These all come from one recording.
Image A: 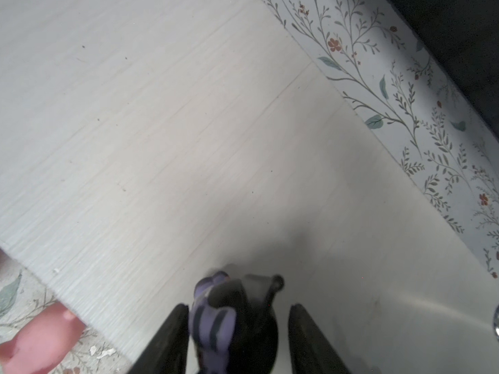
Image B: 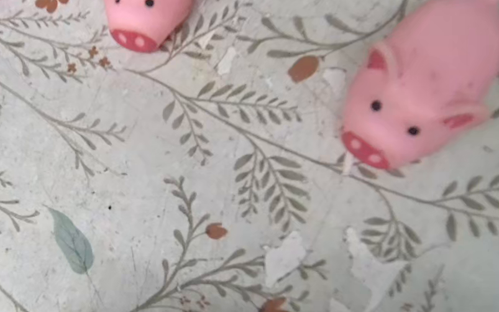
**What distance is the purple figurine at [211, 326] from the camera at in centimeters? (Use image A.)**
7.1

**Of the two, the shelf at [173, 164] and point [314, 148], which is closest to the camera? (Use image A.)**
shelf at [173, 164]

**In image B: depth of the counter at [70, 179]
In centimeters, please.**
14.3

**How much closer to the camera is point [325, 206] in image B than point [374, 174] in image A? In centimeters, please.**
2.2

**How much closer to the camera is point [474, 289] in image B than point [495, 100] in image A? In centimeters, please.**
17.9

